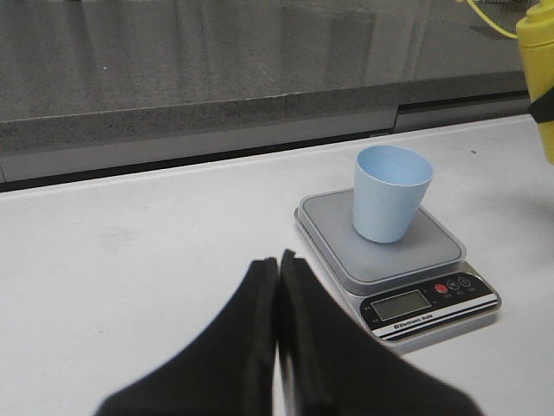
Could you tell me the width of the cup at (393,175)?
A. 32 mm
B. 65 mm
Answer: B
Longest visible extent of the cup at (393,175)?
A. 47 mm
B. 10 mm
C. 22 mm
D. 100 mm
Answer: D
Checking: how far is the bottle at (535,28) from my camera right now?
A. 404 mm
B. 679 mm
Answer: A
